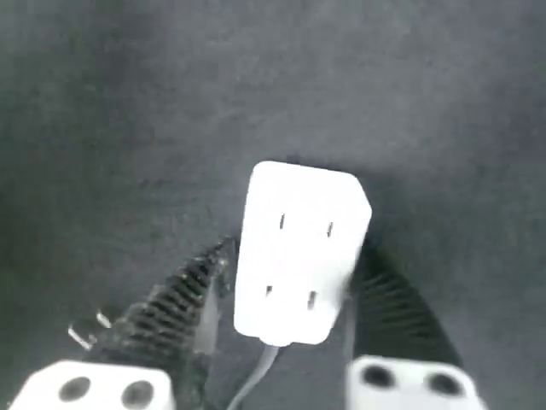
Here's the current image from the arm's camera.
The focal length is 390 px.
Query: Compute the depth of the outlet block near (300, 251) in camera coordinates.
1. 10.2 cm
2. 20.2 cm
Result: 1
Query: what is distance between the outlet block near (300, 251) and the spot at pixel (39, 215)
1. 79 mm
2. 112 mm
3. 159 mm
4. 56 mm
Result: 1
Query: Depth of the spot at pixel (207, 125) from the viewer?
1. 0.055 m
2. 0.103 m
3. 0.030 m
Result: 2
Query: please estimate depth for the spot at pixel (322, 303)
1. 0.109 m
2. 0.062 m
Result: 1
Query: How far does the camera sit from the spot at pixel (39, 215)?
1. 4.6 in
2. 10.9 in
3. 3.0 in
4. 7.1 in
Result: 1
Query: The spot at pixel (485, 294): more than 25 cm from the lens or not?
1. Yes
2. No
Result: 2
